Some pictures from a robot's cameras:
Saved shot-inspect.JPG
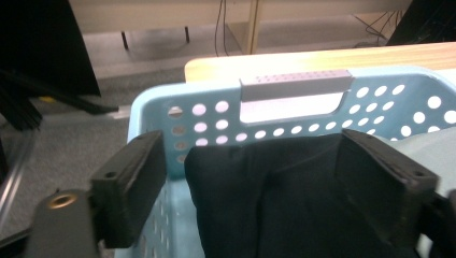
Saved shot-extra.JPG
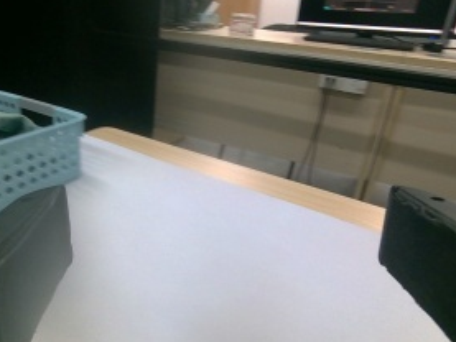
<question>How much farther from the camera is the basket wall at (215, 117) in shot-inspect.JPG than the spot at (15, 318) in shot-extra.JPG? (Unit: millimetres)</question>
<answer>98</answer>
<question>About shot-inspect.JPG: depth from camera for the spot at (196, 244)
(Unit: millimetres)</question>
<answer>161</answer>
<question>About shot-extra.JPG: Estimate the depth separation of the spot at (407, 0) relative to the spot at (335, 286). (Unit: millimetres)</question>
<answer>1188</answer>
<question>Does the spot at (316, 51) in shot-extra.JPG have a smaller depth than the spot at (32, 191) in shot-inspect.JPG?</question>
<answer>no</answer>
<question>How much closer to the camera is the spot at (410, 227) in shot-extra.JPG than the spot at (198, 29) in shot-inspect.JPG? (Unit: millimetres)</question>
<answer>1587</answer>
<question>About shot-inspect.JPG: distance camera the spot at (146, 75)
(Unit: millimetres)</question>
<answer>1320</answer>
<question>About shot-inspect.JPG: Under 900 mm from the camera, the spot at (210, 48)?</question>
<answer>no</answer>
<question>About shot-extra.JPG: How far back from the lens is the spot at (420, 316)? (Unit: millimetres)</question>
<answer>305</answer>
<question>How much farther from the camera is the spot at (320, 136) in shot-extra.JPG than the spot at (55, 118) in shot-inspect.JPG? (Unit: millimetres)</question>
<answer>429</answer>
